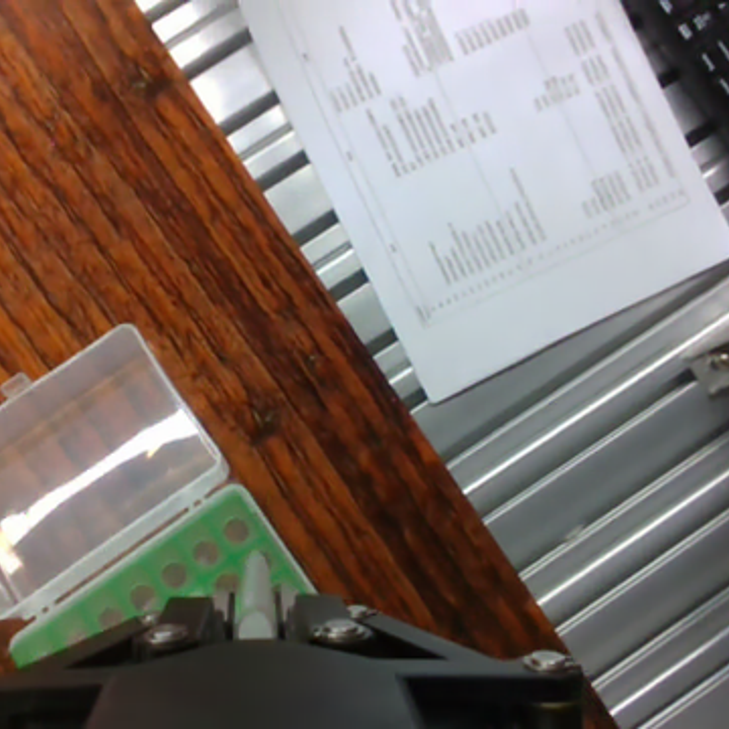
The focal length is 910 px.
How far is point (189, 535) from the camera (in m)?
0.401
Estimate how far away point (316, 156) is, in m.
0.545
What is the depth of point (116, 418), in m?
0.523
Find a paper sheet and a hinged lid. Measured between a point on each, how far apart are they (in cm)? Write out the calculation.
Paper sheet: at (478, 112), depth ≈ 55.1 cm
Hinged lid: at (65, 476), depth ≈ 51.5 cm
Gap across the image ≈ 32.2 cm
Depth gap = 55.1 - 51.5 = 3.6 cm
Distance = √(gap across the image² + depth gap²) = √(32.2² + 3.6²) = 32.4 cm
